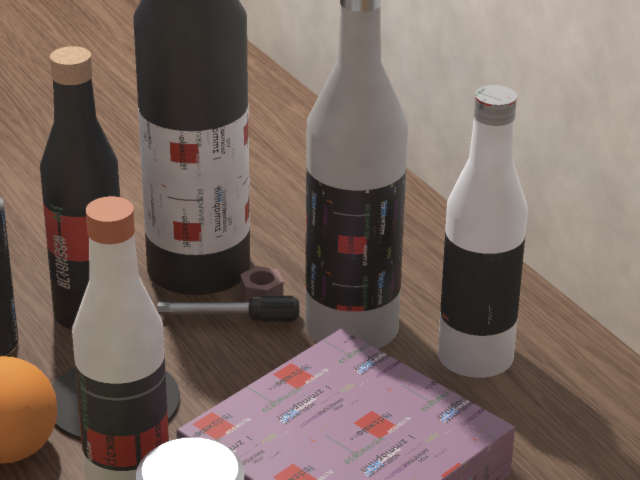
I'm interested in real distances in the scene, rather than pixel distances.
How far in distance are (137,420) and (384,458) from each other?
0.17 metres

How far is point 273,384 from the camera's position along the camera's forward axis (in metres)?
1.19

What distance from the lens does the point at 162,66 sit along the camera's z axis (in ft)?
4.13

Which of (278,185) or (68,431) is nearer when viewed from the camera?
(68,431)

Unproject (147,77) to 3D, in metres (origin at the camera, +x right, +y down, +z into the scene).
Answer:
(-0.133, -0.125, 1.273)

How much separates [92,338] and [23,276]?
13.25 inches

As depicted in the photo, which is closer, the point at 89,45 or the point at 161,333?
the point at 161,333

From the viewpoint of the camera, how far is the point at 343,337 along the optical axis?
1243mm

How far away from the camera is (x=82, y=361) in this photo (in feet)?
3.55

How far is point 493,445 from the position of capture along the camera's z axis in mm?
1144

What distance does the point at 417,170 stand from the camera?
6.091 ft

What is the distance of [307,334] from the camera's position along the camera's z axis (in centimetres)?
132.3

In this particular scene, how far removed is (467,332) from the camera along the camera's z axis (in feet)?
4.12

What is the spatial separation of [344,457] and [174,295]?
0.968 ft

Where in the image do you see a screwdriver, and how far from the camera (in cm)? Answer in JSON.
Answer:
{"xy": [254, 308], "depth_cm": 132.5}

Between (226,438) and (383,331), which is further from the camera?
(383,331)

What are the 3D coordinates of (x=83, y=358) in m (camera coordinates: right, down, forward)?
(-0.155, 0.078, 1.079)

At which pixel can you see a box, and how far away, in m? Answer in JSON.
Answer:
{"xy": [355, 422], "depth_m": 1.158}

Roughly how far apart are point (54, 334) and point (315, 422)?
0.883 ft
